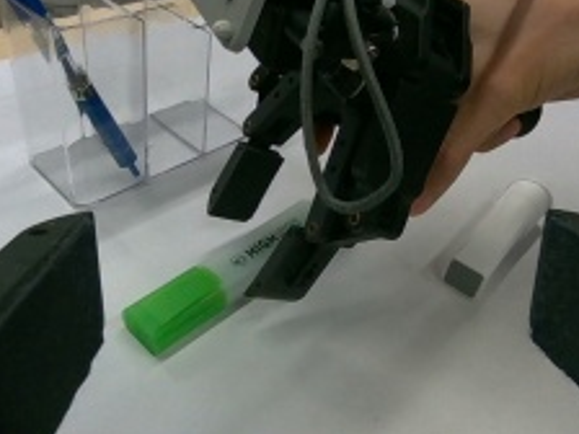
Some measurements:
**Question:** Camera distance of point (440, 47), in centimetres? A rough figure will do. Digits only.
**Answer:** 18

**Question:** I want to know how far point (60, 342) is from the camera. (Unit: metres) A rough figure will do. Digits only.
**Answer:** 0.08

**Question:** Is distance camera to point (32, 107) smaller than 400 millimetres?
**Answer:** yes

